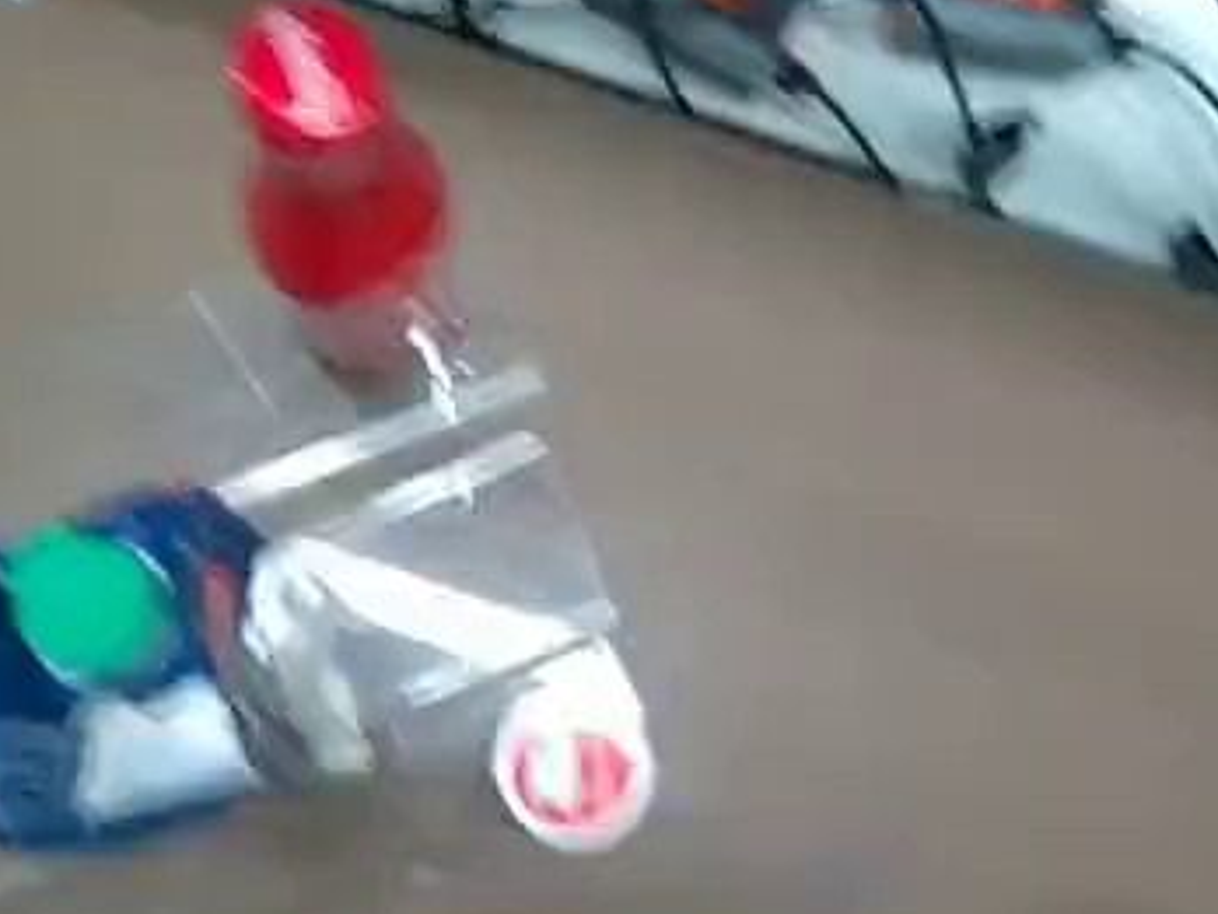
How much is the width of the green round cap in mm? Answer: Around 41 millimetres, I'd say.
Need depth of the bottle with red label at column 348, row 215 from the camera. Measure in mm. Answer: Its depth is about 298 millimetres.
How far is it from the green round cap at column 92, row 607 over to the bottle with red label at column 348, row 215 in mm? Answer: roughly 103 millimetres
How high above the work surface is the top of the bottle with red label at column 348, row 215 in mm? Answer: Its top is 337 millimetres up.
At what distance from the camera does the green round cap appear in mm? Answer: Estimated at 299 millimetres.
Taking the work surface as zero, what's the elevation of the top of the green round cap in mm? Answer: It reaches 290 millimetres.
